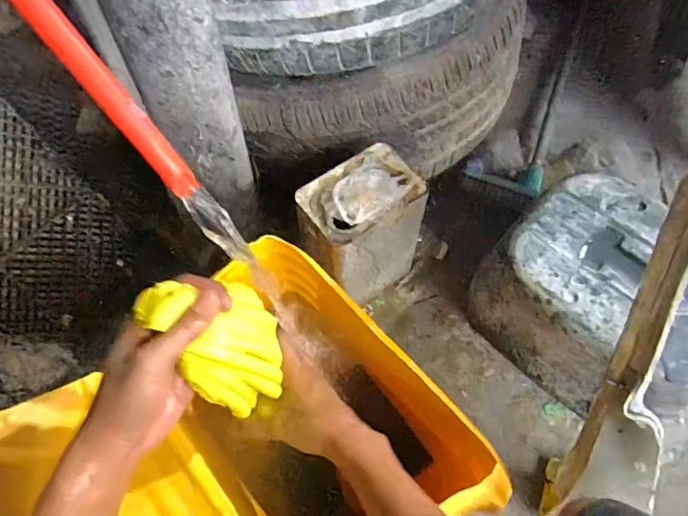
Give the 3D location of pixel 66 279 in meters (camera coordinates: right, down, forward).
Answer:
(-0.500, 0.039, 0.872)

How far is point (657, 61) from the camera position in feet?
2.843

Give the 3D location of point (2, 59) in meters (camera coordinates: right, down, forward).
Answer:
(-0.567, -0.329, 0.804)

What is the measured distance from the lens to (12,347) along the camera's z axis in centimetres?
81.9

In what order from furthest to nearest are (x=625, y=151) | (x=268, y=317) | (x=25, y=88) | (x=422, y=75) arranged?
1. (x=625, y=151)
2. (x=25, y=88)
3. (x=422, y=75)
4. (x=268, y=317)

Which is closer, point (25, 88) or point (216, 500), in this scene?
point (216, 500)

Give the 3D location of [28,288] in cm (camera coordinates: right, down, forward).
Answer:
(-54.5, 5.3, 83.7)

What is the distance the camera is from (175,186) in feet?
1.200

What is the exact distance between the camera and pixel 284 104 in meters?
0.708

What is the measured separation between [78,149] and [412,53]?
0.623 m

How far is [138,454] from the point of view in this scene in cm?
34.5

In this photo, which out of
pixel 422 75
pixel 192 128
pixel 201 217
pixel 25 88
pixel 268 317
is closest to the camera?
pixel 201 217

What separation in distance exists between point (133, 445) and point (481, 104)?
0.688 m

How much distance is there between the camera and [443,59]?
2.235 ft

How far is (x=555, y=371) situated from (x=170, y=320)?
55.8 cm

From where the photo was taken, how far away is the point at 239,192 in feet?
2.404

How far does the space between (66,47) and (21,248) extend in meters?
0.645

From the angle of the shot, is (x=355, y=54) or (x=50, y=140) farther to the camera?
(x=50, y=140)

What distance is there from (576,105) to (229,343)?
921mm

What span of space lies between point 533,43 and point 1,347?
119.7 centimetres

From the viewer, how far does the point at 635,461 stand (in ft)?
1.506

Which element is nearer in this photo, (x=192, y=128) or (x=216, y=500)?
(x=216, y=500)

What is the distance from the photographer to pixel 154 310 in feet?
1.120
